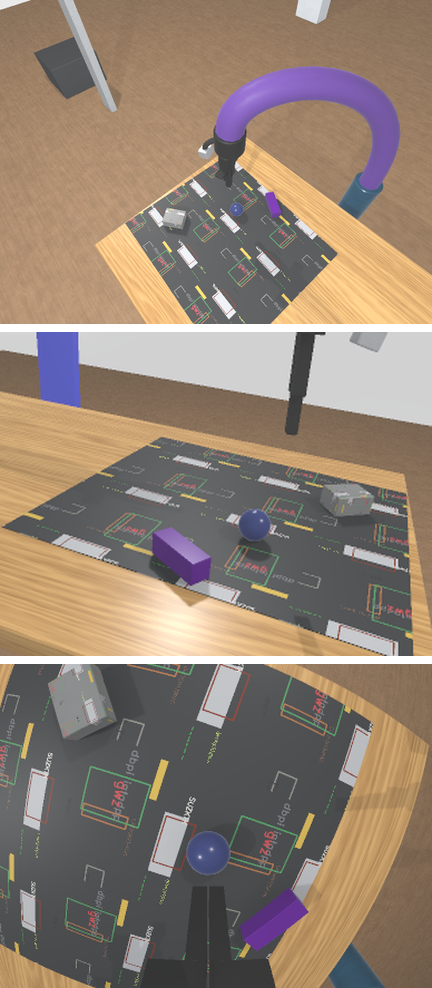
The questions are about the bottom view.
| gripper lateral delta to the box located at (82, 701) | Left by 11.5cm. |
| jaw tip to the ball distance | 10.9cm. |
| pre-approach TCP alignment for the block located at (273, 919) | Right by 7.2cm, down by 10.7cm. |
